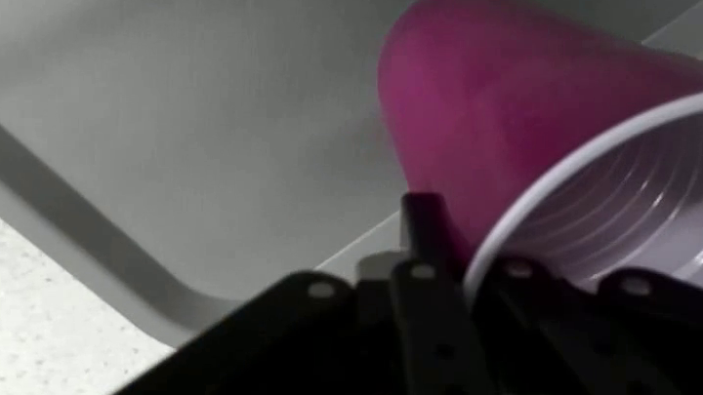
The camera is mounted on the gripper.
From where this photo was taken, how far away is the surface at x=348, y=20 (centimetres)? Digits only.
25.1
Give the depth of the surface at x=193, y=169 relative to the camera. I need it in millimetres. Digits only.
269
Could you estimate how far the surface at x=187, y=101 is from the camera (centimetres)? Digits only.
25.5
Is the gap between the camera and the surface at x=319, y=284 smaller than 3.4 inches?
no
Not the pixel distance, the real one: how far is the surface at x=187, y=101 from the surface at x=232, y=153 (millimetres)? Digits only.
27
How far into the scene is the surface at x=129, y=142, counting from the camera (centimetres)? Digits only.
25.8
